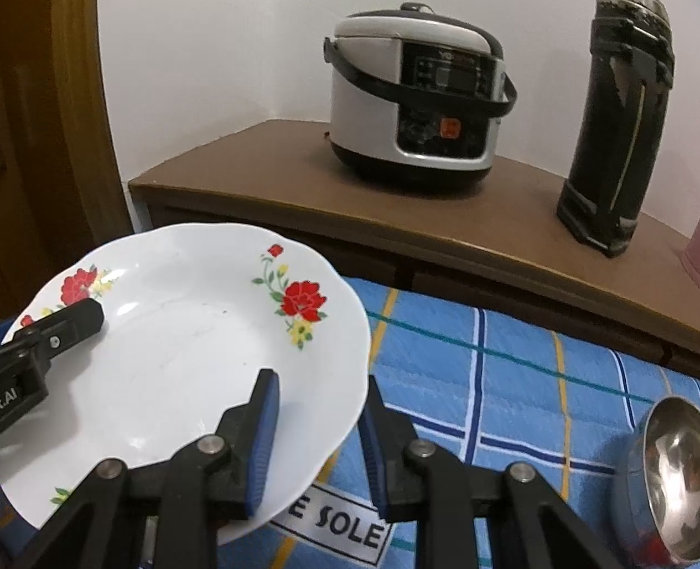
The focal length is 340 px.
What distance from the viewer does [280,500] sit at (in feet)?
0.26

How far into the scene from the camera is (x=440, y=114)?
11.80 inches

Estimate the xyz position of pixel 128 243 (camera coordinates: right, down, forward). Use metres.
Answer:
(-0.128, -0.025, 0.166)

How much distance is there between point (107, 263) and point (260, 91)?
1.952 feet

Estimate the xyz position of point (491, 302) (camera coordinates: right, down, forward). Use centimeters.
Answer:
(13.9, 1.6, 31.1)

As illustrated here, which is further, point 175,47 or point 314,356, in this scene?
point 175,47

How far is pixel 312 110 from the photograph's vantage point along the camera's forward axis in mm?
647

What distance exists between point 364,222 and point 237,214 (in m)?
0.14

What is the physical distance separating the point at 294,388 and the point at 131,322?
10.0cm

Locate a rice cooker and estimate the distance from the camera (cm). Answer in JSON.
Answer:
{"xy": [411, 95], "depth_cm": 28.4}

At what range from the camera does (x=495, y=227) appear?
325mm

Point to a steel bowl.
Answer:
[678, 477]

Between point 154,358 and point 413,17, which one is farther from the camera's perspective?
point 413,17

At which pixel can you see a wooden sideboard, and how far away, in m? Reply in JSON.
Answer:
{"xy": [268, 161], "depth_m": 0.430}

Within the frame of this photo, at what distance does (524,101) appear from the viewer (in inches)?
19.97

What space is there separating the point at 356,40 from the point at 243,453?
0.36 m

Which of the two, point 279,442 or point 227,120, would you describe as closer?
point 279,442

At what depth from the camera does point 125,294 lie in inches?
6.25

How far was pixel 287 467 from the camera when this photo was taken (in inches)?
3.60

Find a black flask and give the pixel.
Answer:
(617,128)

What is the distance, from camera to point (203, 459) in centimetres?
6.7
